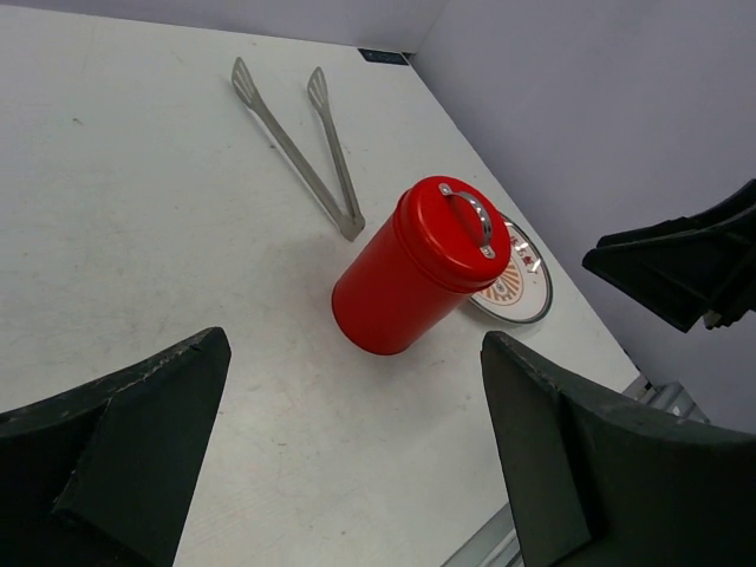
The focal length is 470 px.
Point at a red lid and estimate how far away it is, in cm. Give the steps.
Position in the image: (440, 223)
Edge pixels: (413, 187), (495, 278)
Size in pixels = √((495 − 413)² + (278 − 187)²) = 122 px
True size ≈ 10.2 cm
Distance = focal length × true size / size in pixels = 470 × 10.2 / 122 = 39.3 cm
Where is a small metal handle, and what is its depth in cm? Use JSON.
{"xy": [444, 188], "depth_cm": 40.0}
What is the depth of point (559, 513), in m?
0.09
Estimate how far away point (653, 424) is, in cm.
7.1
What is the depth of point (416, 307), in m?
0.41
